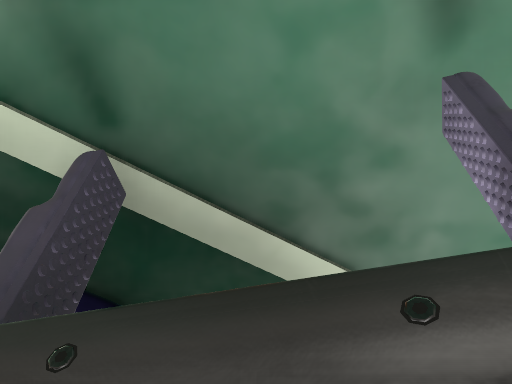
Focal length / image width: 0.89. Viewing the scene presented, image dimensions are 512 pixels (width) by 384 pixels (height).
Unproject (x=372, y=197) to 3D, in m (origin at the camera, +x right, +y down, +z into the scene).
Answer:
(0.049, 0.002, 0.190)

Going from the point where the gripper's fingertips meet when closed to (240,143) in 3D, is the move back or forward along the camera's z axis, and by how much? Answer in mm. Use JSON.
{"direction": "forward", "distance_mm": 25}

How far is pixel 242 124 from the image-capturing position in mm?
172

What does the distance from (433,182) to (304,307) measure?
0.14 meters

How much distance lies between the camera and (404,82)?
0.16 metres

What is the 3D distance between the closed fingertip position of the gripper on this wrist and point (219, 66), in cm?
3.3

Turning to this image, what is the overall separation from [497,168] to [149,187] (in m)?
0.13

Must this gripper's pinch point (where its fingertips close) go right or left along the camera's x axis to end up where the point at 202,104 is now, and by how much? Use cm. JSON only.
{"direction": "left", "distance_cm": 2.4}

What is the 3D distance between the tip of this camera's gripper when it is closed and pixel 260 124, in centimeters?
2.2

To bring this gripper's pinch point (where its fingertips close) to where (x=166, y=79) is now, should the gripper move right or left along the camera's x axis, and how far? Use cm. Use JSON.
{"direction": "left", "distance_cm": 3.6}

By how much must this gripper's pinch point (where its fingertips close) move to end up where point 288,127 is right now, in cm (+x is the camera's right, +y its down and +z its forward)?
(0.8, -0.7, 2.1)

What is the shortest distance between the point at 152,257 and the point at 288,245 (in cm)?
6.4

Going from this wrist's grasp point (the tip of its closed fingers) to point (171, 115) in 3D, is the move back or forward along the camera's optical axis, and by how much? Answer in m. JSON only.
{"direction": "forward", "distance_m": 0.019}

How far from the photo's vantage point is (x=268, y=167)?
0.600 feet

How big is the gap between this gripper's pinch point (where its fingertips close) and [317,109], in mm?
28

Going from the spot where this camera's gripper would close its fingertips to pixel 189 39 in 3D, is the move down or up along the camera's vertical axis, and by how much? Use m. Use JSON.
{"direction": "up", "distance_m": 0.034}

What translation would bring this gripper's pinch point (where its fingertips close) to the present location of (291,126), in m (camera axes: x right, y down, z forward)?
(0.009, -0.008, 0.020)

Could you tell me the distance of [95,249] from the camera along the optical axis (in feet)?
0.45

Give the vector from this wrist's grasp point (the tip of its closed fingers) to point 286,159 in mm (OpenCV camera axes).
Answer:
(8, 4, 29)

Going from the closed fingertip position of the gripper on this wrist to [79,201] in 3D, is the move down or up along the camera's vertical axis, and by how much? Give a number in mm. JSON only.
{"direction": "down", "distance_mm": 20}
